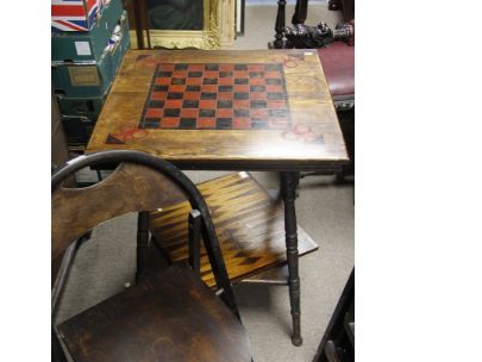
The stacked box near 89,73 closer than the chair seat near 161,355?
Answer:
No
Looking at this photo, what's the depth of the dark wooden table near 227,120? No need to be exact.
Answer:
5 feet
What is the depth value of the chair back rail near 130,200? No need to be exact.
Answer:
4 feet
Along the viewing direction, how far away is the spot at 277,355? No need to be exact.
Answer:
6 feet
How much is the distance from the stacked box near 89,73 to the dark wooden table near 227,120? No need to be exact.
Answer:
2 feet
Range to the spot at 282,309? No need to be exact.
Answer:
6 feet
